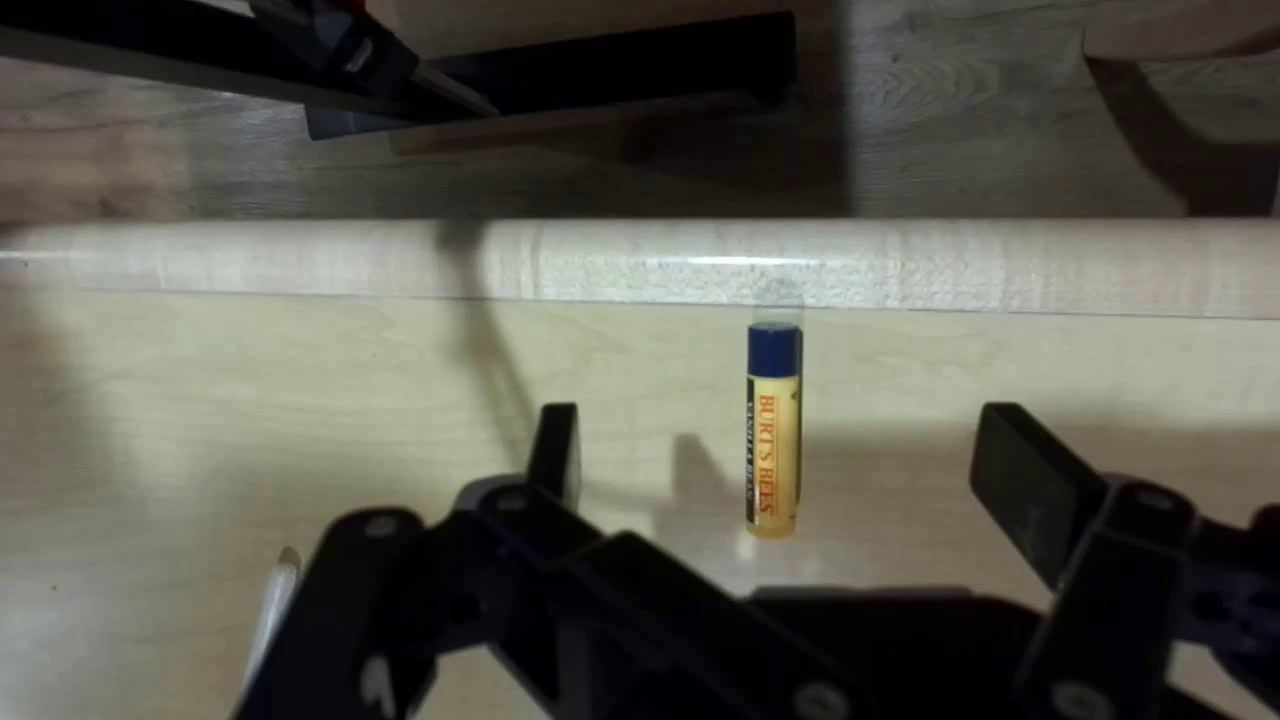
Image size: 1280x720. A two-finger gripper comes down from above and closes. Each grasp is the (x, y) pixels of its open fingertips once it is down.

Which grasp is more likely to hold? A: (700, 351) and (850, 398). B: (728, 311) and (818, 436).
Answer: A

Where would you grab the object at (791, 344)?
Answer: [[686, 379], [863, 375]]

